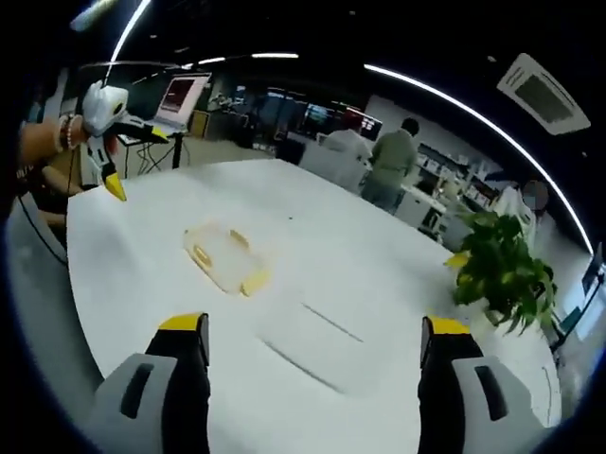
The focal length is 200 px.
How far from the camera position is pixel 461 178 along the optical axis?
13.169 ft

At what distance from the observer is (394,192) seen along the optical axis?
216.6 centimetres

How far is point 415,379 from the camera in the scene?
252mm

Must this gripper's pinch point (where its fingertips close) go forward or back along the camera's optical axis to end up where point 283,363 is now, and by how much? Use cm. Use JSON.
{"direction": "forward", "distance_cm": 10.9}

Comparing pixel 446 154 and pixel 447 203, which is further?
pixel 446 154

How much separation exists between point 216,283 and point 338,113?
501.8 cm

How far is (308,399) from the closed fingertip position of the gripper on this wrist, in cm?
18.5

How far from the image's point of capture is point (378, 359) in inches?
11.09

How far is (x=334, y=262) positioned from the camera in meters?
0.49

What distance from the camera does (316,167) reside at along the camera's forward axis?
1499 millimetres

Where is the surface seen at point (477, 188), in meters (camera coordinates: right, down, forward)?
(4.442, -1.105, 3.843)

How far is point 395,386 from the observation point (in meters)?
0.24

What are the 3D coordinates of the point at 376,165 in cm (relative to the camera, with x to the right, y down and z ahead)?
(77.9, -76.6, 217.3)

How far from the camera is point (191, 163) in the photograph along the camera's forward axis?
3.02m

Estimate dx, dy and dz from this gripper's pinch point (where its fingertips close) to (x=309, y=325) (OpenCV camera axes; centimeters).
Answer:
(-1.2, 10.5, 18.2)

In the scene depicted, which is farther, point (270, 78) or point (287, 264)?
point (270, 78)

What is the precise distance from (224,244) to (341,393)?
0.36m

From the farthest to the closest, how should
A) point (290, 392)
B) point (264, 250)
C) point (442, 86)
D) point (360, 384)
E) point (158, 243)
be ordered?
point (442, 86) → point (264, 250) → point (158, 243) → point (360, 384) → point (290, 392)

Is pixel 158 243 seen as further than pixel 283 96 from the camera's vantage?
No

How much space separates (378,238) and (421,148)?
495.3cm

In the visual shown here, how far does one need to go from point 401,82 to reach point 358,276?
5.59 meters

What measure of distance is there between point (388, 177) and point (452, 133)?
3.83 m

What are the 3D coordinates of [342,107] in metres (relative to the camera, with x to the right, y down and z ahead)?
(0.821, -3.119, 4.348)

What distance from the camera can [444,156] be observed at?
409.2 centimetres

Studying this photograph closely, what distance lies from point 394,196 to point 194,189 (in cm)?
216.0

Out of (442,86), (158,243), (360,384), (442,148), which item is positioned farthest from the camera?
(442,148)

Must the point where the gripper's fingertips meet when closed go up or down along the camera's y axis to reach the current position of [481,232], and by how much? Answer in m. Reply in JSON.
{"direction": "up", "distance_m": 0.051}
